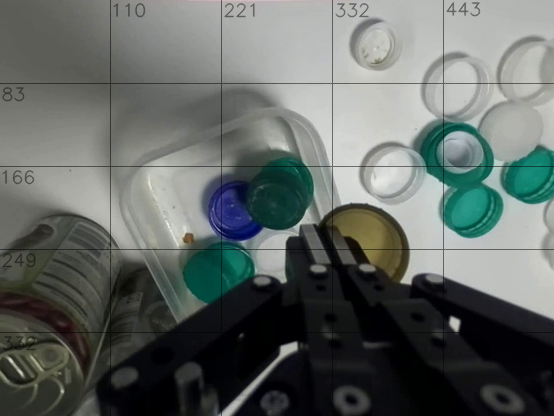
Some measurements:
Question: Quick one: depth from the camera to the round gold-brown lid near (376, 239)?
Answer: 179 mm.

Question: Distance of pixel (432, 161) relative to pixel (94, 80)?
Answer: 218 mm.

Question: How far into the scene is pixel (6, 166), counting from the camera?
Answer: 234 mm.

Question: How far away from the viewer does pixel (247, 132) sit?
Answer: 254 mm.

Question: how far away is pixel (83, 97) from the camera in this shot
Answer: 228 mm.

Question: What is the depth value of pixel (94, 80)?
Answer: 226 mm.

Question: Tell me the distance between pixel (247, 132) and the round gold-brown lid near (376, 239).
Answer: 116 mm.

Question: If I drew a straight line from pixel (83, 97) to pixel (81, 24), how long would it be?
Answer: 40 mm.

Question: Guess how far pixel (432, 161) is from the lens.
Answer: 269 mm.

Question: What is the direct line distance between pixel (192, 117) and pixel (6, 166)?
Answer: 120 mm.

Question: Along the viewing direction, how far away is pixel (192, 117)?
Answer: 244 mm.

